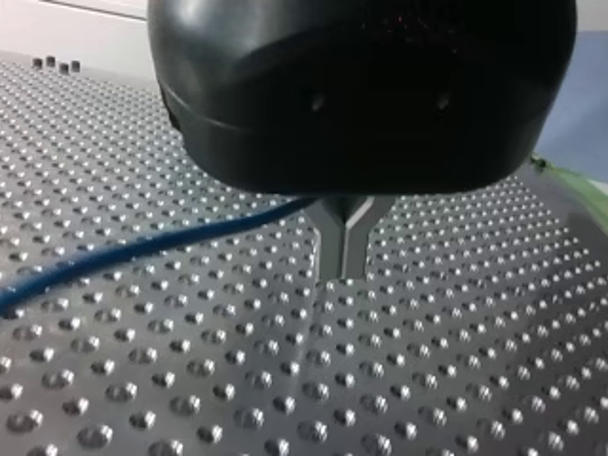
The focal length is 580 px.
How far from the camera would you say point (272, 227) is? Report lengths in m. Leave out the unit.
0.326
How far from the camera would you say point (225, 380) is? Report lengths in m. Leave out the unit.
0.191
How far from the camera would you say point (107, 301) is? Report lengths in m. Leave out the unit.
0.223
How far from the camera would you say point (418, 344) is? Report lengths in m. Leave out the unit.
0.236
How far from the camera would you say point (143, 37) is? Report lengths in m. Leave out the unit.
1.098
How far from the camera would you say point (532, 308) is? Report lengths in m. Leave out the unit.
0.290
